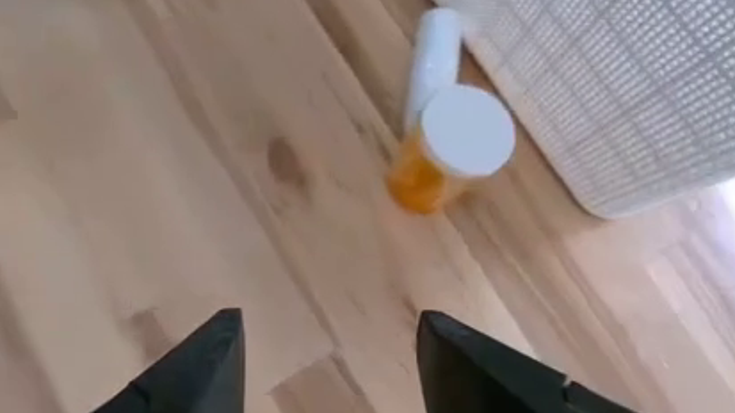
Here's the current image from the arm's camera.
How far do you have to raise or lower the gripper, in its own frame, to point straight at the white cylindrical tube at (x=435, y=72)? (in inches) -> Up 1.1 in
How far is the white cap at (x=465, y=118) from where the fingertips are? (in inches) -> About 7.4 in
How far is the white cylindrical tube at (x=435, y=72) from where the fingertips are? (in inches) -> About 10.0 in
